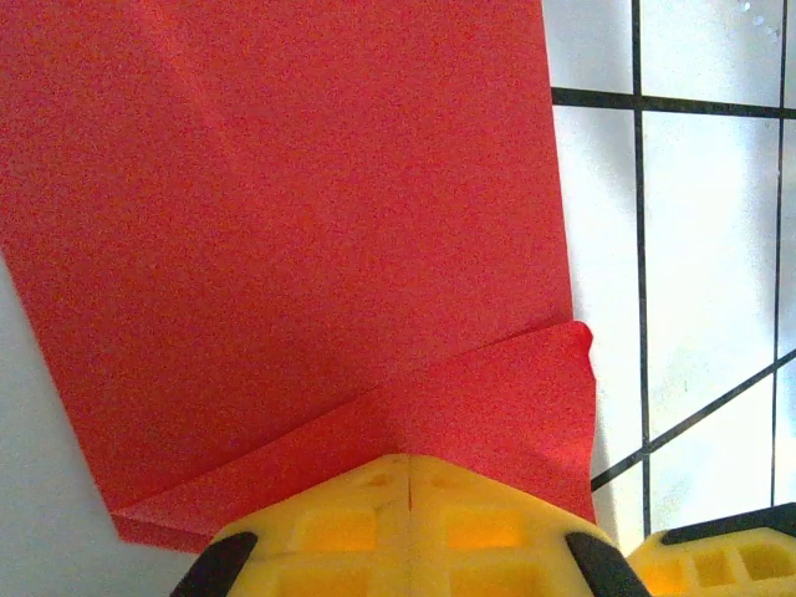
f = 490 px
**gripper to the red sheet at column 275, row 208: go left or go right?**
Should be left.

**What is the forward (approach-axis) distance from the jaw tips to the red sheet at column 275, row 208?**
Roughly 0.006 meters ahead of the tips.

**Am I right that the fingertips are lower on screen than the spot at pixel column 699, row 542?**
No.

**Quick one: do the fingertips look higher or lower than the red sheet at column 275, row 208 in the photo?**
The fingertips are lower in the photo.

